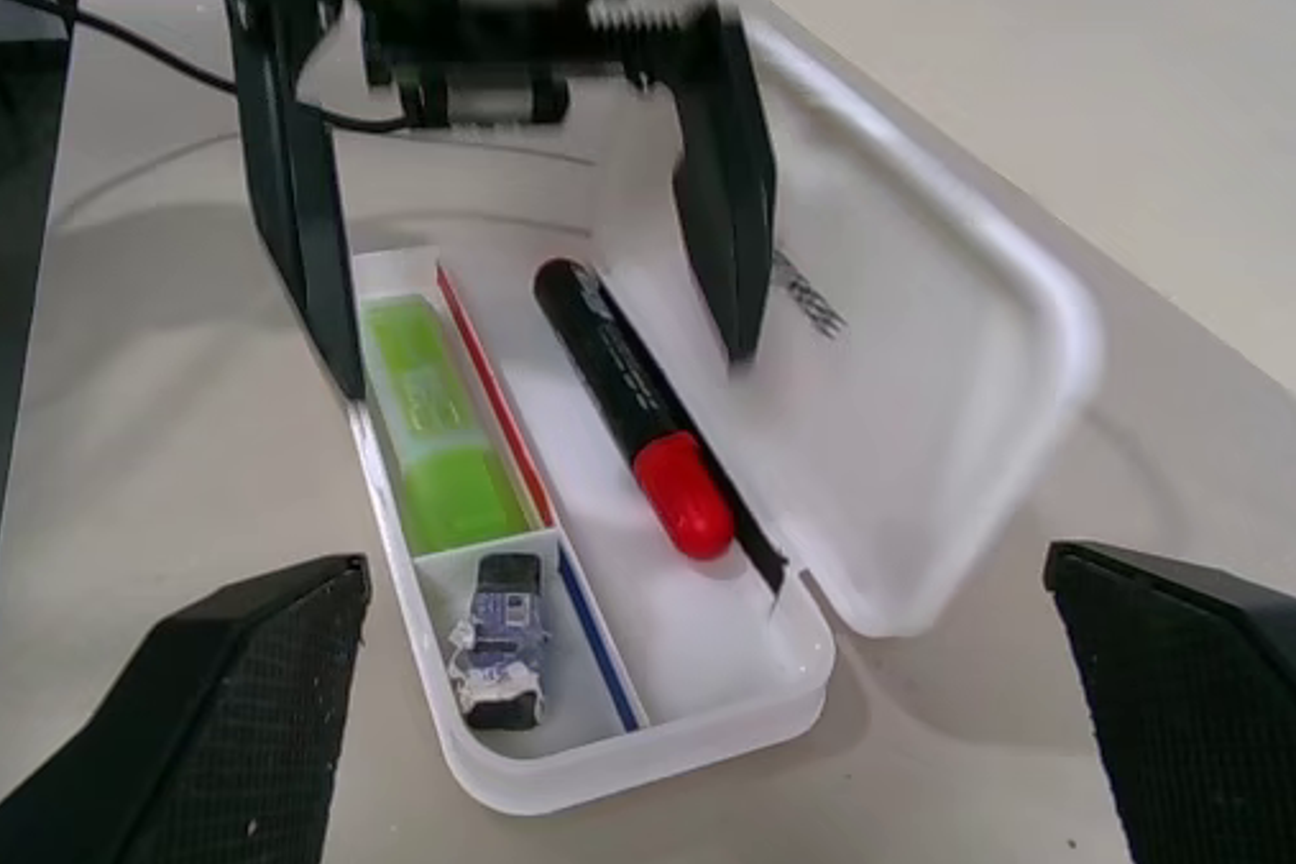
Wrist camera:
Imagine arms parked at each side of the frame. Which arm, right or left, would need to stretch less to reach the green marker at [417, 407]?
left

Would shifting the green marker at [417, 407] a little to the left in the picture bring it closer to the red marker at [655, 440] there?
no

